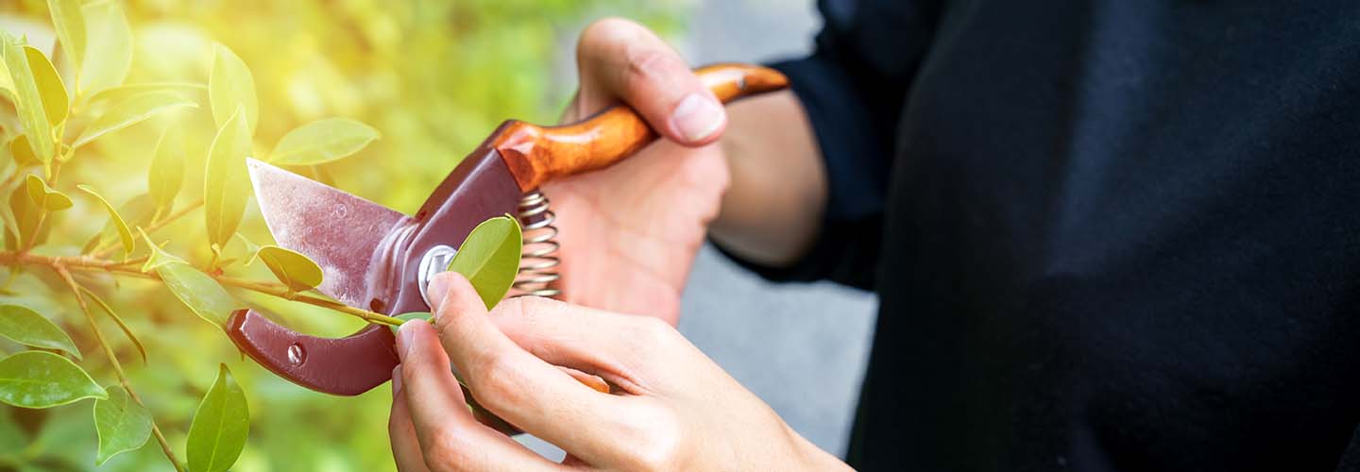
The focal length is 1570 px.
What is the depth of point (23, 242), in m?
0.40
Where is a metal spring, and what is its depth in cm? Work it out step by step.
Location: (537, 247)
Edges: (536, 190), (537, 295)
Span in the image = sqrt((537 - 536)**2 + (295 - 190)**2) = 105 px
Physical span ~ 3.6 cm
Distance = focal length * physical span / span in the image = 1570 * 3.6 / 105 = 53.8 cm
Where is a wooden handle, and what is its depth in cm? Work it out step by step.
Location: (611, 129)
Edges: (507, 165), (782, 75)
Span in the image = sqrt((782 - 507)**2 + (165 - 75)**2) = 289 px
Physical span ~ 10.0 cm
Distance = focal length * physical span / span in the image = 1570 * 10.0 / 289 = 54.3 cm
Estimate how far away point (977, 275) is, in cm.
61.6
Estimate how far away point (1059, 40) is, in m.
0.63
